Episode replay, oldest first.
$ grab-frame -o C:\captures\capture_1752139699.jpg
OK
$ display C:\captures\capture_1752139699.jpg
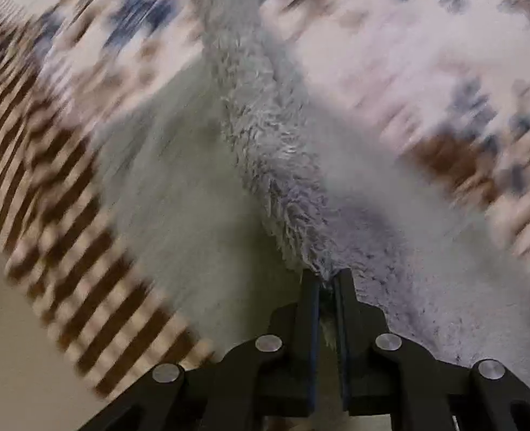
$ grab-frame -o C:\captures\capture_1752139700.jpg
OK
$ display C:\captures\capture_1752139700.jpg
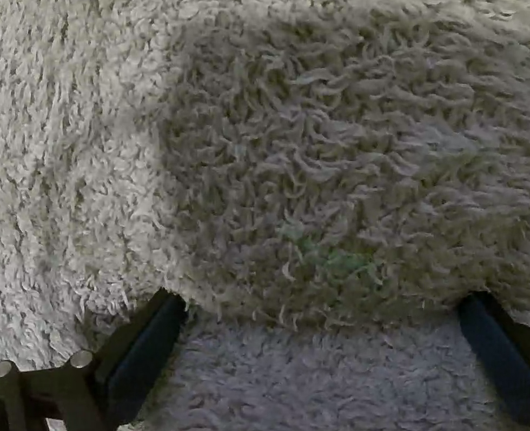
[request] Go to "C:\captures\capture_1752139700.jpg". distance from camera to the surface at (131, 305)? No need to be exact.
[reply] 12 cm
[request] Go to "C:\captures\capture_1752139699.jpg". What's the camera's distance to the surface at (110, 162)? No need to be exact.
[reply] 30 cm
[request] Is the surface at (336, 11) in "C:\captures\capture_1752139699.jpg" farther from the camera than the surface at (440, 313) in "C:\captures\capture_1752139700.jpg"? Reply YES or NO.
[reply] YES
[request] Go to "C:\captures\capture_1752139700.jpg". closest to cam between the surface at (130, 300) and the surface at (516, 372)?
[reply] the surface at (516, 372)
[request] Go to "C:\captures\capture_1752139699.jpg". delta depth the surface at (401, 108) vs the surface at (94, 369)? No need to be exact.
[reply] 5 cm
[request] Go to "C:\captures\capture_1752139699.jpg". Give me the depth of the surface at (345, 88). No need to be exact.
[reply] 33 cm
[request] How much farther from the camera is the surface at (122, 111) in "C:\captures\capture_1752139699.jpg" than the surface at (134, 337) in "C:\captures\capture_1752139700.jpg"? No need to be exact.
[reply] 22 cm
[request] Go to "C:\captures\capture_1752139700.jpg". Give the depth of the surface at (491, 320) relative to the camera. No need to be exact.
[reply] 8 cm
